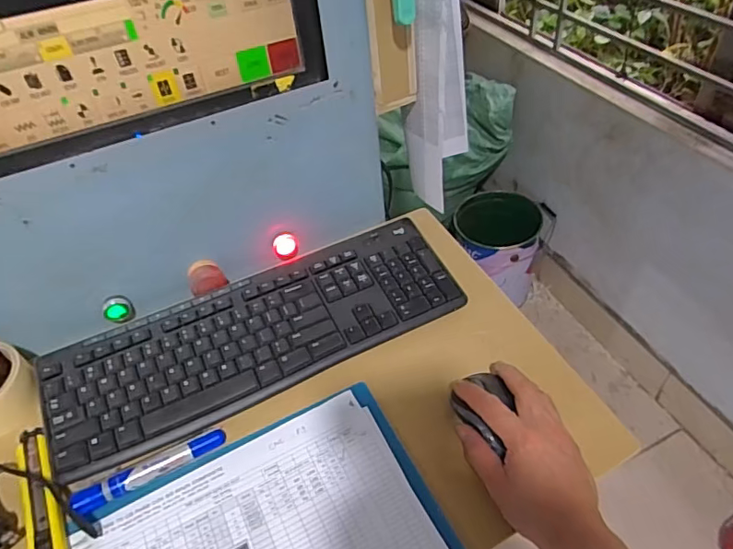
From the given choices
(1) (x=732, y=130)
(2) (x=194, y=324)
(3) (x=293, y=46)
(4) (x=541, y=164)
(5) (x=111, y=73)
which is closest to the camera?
(5) (x=111, y=73)

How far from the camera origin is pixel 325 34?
1.678 feet

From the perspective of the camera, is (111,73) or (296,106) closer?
(111,73)

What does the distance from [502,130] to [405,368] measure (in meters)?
1.365

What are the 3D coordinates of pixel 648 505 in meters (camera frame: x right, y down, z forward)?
(0.765, 0.625, 1.404)

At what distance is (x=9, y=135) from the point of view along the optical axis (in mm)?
453

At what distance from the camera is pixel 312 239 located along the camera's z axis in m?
0.667

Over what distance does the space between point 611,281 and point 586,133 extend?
0.489 metres

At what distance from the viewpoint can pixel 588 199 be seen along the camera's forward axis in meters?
1.659

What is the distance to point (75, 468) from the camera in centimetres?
48.3

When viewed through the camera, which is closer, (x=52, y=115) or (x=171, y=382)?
(x=52, y=115)

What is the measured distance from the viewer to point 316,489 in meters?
0.470

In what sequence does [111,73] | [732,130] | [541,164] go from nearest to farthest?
[111,73], [732,130], [541,164]

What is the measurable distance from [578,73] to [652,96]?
0.230 m

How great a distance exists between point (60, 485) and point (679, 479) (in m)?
1.557

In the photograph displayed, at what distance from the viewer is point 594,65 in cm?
154.1

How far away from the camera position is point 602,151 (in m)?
1.527

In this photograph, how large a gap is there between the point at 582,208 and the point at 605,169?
181mm

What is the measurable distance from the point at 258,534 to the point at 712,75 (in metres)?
1.454

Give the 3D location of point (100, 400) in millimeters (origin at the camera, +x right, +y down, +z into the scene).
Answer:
(-256, 122, 517)

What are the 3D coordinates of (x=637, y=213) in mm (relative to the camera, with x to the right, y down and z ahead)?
(777, -174, 1490)

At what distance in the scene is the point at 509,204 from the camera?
1811 millimetres

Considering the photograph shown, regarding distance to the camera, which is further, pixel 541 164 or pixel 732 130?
pixel 541 164
